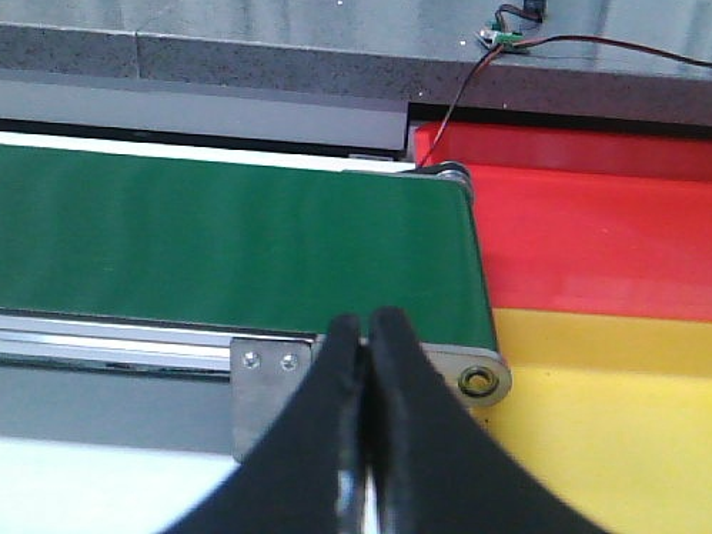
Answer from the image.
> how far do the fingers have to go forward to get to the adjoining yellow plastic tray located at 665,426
18.4 cm
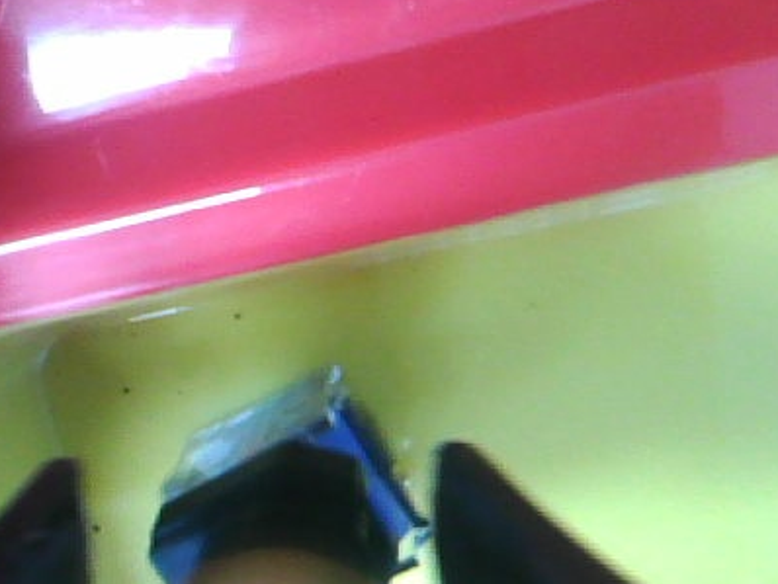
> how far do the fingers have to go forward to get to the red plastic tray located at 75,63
6.9 cm
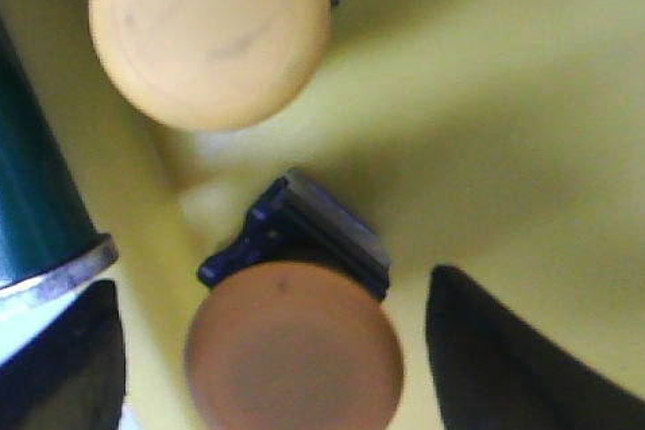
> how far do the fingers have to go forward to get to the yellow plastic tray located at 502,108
7.7 cm
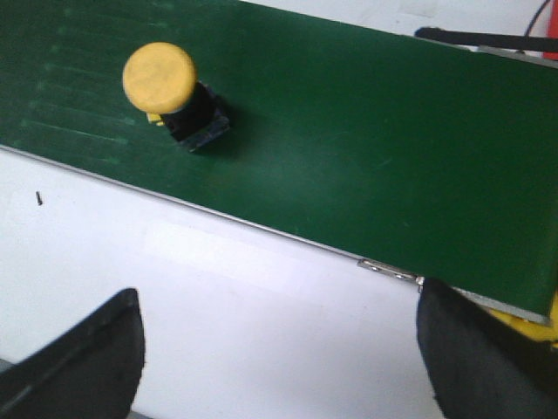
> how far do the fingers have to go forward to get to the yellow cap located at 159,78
13.7 cm
